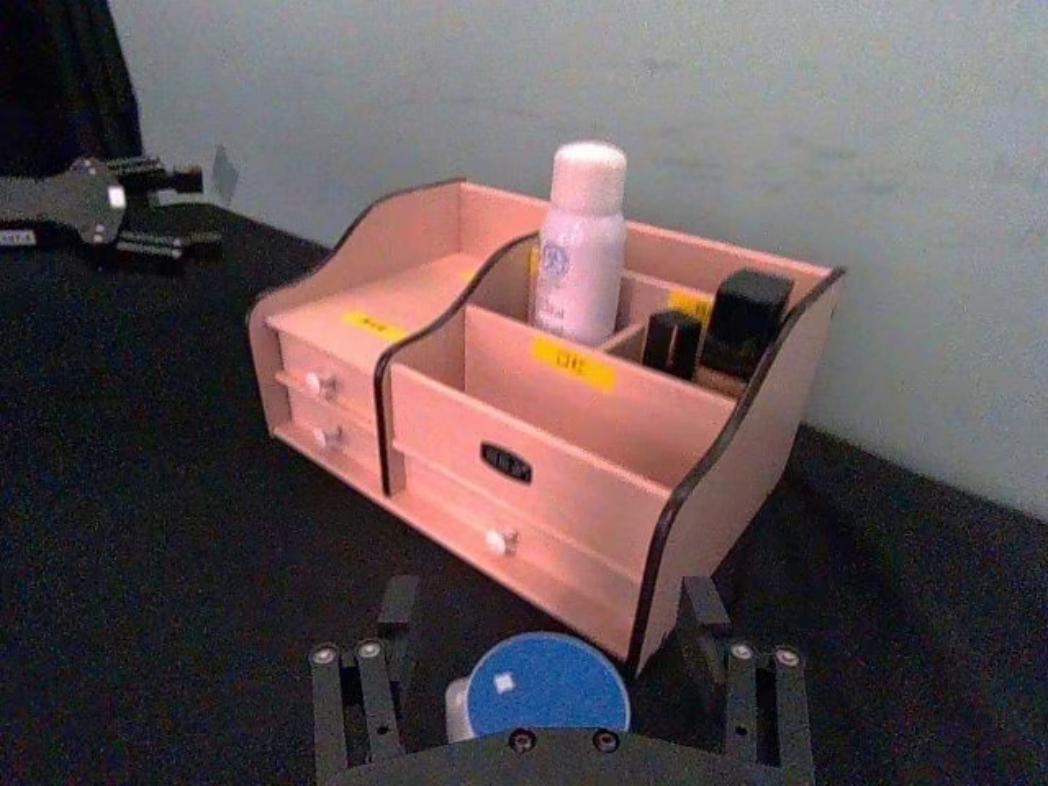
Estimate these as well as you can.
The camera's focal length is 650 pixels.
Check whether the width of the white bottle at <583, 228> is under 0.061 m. Yep
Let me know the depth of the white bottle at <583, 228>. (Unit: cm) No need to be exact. 31 cm
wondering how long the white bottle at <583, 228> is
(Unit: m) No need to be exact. 0.10 m
